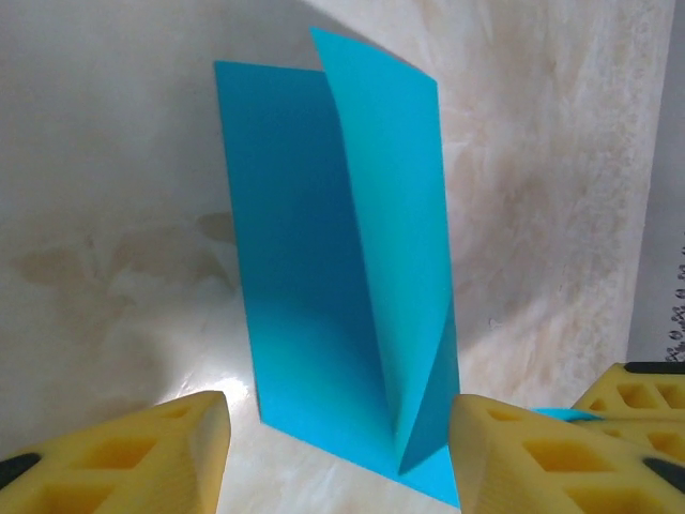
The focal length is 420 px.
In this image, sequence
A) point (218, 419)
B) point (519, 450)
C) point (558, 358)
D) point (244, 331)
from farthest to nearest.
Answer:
point (558, 358) → point (244, 331) → point (218, 419) → point (519, 450)

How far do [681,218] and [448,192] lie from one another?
56.0cm

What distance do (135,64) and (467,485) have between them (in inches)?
4.26

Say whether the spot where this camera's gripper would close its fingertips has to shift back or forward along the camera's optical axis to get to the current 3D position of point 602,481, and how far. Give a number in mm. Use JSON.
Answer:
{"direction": "back", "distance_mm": 34}

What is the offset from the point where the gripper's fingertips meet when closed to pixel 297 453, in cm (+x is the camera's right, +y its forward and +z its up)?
(-1.3, 4.0, -2.7)

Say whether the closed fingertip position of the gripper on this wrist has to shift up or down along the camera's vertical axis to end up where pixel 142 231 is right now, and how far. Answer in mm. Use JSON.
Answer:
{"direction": "up", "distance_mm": 40}

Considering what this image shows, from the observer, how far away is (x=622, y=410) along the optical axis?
0.14 m

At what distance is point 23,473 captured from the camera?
61 millimetres

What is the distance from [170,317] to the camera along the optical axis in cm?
9.8

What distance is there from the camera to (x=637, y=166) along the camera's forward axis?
45.6 cm

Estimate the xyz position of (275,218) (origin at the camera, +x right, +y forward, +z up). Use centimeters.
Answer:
(-1.5, 10.4, 1.0)

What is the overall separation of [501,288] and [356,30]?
159 millimetres

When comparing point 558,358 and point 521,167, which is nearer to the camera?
point 521,167

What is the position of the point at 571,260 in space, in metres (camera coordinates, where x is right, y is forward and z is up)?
(0.181, 0.322, 0.000)

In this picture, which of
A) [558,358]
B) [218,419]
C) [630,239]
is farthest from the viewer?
[630,239]

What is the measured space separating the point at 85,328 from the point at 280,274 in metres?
0.04

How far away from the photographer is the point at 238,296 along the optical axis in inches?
4.34

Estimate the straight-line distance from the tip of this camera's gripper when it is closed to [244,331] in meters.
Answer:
0.04

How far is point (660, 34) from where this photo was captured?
0.45m

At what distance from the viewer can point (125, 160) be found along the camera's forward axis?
0.09m

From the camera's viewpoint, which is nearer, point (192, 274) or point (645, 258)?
point (192, 274)

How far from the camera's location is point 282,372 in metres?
0.11

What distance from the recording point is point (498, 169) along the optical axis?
0.21 meters

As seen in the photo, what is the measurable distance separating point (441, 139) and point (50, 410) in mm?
153

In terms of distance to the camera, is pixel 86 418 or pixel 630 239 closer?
pixel 86 418

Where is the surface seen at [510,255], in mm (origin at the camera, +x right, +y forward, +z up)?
(97, 234, 3)

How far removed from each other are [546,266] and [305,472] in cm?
21.9
